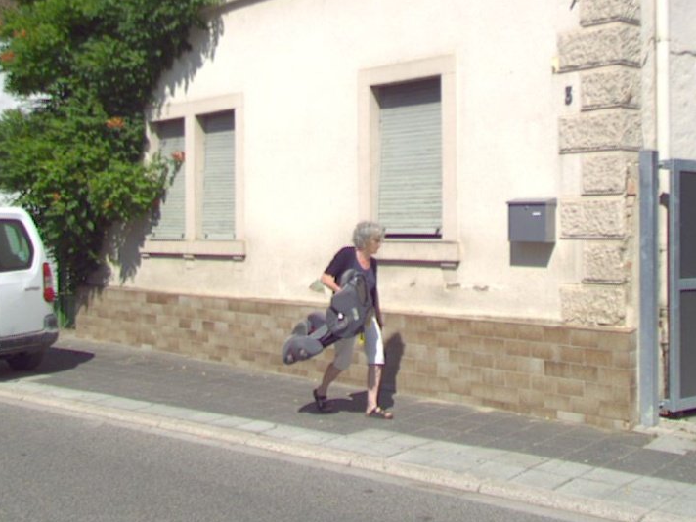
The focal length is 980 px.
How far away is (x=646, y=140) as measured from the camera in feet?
23.7

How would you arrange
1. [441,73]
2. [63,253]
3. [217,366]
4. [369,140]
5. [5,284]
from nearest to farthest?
[441,73]
[369,140]
[5,284]
[217,366]
[63,253]

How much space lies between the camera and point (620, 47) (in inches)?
276

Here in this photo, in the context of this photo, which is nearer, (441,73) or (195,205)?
(441,73)

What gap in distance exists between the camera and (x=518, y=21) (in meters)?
7.66

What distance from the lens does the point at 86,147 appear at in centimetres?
1187

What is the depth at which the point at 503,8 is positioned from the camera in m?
7.77

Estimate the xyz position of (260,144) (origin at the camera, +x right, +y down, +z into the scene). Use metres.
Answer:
(-0.92, -1.20, 10.18)

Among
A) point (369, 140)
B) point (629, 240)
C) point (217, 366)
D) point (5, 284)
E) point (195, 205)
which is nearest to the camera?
point (629, 240)

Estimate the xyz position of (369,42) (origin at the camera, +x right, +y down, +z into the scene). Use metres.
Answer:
(0.20, -1.97, 8.96)

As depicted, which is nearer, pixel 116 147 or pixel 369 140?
pixel 369 140

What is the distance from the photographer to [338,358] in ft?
25.5

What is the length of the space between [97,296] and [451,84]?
6.36m

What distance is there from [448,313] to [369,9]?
285cm

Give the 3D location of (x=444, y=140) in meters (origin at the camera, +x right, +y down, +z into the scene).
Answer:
(0.84, -1.02, 8.46)

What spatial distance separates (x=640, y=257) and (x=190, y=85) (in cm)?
601

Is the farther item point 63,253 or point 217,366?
point 63,253

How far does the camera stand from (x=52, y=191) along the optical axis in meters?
12.1

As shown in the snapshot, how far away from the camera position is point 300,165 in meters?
9.71

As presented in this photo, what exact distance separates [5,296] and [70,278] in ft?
11.3

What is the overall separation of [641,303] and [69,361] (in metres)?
6.86

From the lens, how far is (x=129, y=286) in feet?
40.2

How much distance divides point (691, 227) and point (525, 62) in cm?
178
